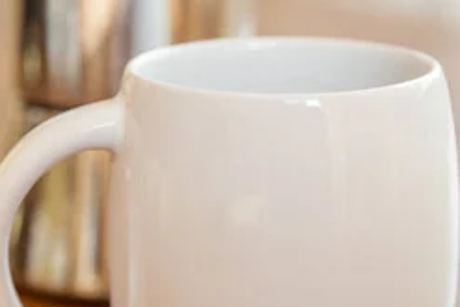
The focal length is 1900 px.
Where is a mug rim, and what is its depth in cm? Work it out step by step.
Location: (269, 43)
Opposite edges: (127, 66), (440, 66)
Span in pixels = 440 − 127 = 313 px
True span ≈ 8.2 cm
Distance = focal length × true span ÷ span in pixels = 1900 × 8.2 ÷ 313 = 49.8 cm
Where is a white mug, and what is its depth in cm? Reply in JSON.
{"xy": [259, 259], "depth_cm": 46.2}
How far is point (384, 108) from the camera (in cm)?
46.5
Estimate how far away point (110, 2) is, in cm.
59.5
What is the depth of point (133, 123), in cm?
48.0
